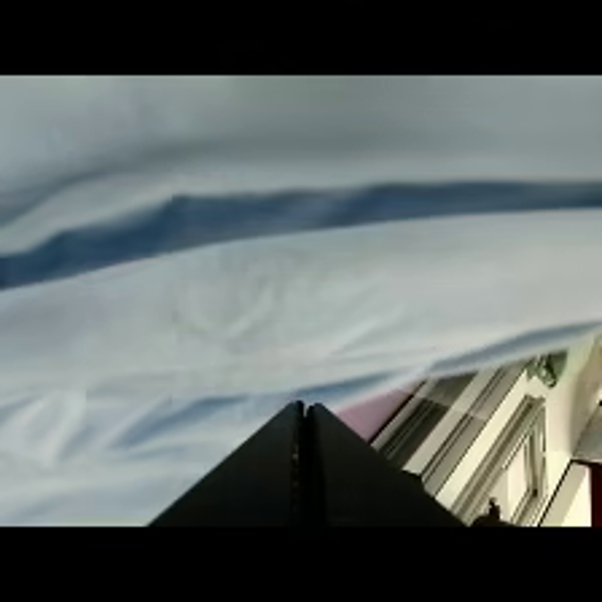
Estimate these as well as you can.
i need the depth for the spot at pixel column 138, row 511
The camera is 30.2 cm from the spot at pixel column 138, row 511.
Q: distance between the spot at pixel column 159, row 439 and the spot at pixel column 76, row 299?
Close to 8.3 cm.
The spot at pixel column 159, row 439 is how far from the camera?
30.7 cm.
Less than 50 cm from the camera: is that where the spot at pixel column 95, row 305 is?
yes
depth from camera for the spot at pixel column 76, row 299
Close to 26.4 cm.
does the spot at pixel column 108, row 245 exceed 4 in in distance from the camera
yes
